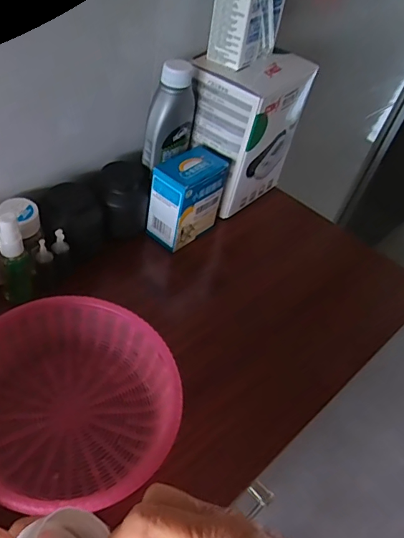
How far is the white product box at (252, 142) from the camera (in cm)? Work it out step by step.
Edges: (221, 65), (221, 219)
Physical span ≈ 18.2 cm
Span in pixels = 219 − 65 = 154 px
Focal length ≈ 470 px
Distance = focal length × physical span / span in pixels = 470 × 18.2 / 154 = 55.5 cm
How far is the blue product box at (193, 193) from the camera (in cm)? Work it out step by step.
Edges: (188, 150), (187, 244)
Physical span ≈ 10.5 cm
Span in pixels = √((188 − 187)² + (244 − 150)²) = 94 px
Distance = focal length × physical span / span in pixels = 470 × 10.5 / 94 = 52.5 cm
